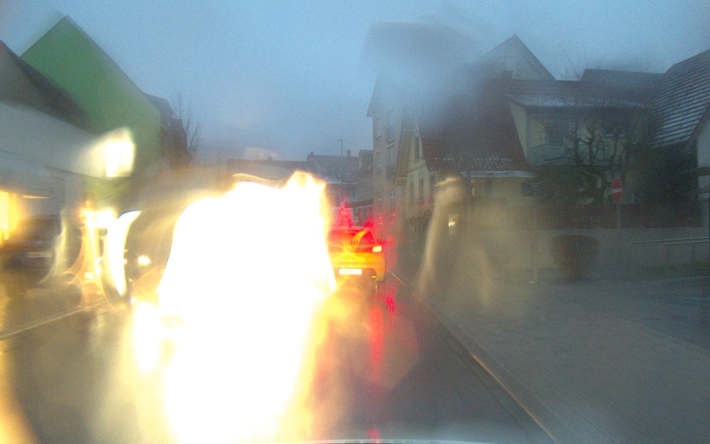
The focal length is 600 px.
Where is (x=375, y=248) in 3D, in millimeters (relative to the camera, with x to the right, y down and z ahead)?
(331, 624, 13189)

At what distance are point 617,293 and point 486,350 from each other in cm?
536

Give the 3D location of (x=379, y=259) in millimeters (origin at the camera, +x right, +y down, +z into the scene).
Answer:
(420, 861, 13159)

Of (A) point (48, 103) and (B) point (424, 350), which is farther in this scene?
(A) point (48, 103)

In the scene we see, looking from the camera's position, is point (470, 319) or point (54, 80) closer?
point (470, 319)

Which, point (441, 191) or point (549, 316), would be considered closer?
point (549, 316)

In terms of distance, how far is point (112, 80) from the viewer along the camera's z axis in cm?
3759

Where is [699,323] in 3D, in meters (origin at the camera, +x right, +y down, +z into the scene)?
(4.56, 1.35, 8.03)

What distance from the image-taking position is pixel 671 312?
350 inches

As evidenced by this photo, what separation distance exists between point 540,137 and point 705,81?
8617 mm

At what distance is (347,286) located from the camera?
12968 millimetres

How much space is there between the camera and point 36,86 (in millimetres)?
26560

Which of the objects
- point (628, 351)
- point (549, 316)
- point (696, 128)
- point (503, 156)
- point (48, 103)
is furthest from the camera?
point (503, 156)

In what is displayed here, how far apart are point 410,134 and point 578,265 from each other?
73.3 ft

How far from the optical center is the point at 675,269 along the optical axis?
14.1m

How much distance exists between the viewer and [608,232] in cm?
1860

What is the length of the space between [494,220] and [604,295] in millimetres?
7286

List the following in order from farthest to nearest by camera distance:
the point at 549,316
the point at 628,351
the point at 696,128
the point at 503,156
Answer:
1. the point at 503,156
2. the point at 696,128
3. the point at 549,316
4. the point at 628,351

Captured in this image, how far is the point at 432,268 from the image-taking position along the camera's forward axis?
63.1 ft

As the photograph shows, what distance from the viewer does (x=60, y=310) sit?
10970 millimetres

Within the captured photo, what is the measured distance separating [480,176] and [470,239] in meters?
11.0

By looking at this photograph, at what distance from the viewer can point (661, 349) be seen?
6715 mm

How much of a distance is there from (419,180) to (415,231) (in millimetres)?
6736
